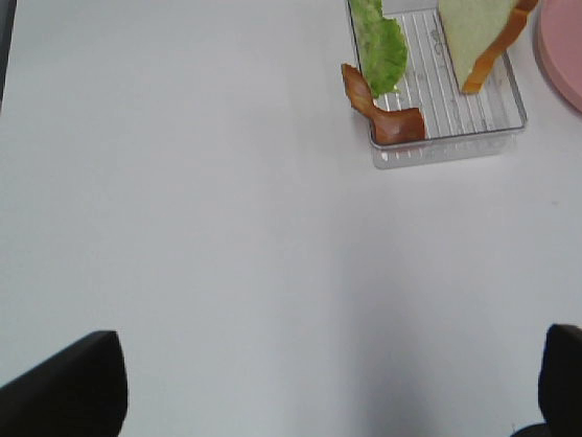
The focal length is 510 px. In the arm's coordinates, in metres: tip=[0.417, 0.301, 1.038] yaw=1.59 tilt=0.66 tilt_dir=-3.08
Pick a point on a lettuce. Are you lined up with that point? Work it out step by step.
Lettuce: pixel (378, 47)
Going straight down, the gripper lands at: (336, 380)
Error right in the picture ≈ 0.038 m
Error up in the picture ≈ 0.303 m
Picture right, in the arm's axes = (cos(yaw), sin(yaw)) = (cos(1.59), sin(1.59)) = (-0.019, 1.000)
Picture up, in the arm's axes = (-sin(yaw), cos(yaw)) = (-1.000, -0.019)
Move = error right · picture right + error up · picture up = 0.038 · (-0.019, 1.000) + 0.303 · (-1.000, -0.019) = (-0.304, 0.032) m
Target = tip + move = (0.417, 0.301) + (-0.304, 0.032) = (0.113, 0.333) m
Distance to move = √((-0.304)² + 0.032²) = 0.306 m
Lined up (within 0.02 m)? 0.306 ≥ 0.02, so no
